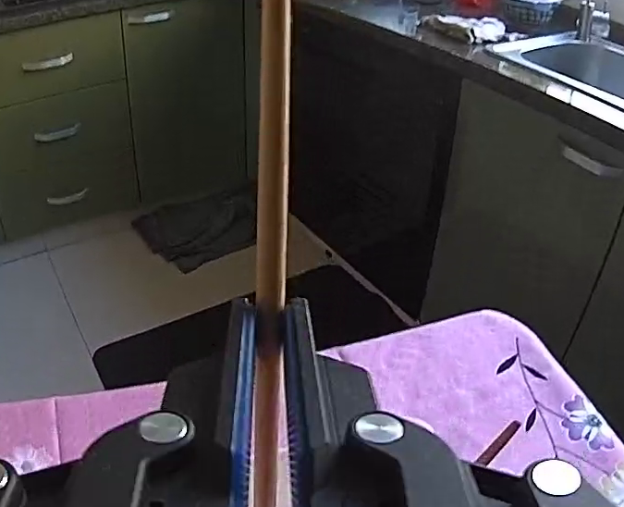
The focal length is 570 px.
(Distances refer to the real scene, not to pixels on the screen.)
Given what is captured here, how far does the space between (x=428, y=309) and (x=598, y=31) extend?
81.2cm

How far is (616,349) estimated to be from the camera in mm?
934

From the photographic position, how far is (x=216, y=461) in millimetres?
79

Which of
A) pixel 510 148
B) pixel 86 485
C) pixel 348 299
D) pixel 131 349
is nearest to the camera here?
pixel 86 485

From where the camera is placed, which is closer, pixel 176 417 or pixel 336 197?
pixel 176 417

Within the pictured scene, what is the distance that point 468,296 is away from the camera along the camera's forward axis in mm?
1259

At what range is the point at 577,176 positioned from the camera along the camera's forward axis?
899 mm

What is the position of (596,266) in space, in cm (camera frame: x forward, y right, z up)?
(92.6, 50.7, -3.7)

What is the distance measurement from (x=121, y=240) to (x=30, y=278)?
1.127 ft

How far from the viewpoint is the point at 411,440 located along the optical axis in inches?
3.17

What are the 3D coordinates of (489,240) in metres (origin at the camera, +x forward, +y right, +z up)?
(1.140, 0.367, 0.021)

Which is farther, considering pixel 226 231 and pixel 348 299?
pixel 226 231

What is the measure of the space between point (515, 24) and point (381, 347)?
1.012 m

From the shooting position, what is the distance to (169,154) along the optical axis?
1.810 meters

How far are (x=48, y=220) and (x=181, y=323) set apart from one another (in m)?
0.576

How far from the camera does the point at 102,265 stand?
172.0 centimetres

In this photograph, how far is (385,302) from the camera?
5.283ft

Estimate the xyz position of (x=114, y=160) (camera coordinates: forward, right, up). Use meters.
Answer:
(1.702, -0.623, 0.286)

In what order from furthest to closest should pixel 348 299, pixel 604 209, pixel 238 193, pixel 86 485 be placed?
pixel 238 193
pixel 348 299
pixel 604 209
pixel 86 485

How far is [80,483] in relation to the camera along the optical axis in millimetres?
69

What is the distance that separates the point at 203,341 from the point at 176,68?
82.3 centimetres

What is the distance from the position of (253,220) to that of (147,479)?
1.854 m

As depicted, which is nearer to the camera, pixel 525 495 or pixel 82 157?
pixel 525 495
